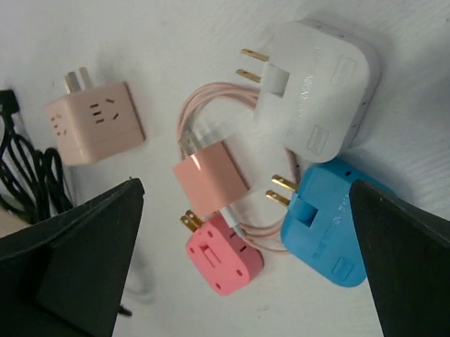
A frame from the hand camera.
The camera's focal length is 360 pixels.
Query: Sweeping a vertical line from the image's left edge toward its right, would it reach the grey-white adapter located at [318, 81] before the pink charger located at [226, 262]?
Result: no
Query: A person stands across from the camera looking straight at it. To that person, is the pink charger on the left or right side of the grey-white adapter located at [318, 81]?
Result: right
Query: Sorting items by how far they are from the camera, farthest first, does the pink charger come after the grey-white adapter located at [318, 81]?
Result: no
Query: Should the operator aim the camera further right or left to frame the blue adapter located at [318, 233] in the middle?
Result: right
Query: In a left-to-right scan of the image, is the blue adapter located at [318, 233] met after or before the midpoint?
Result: after
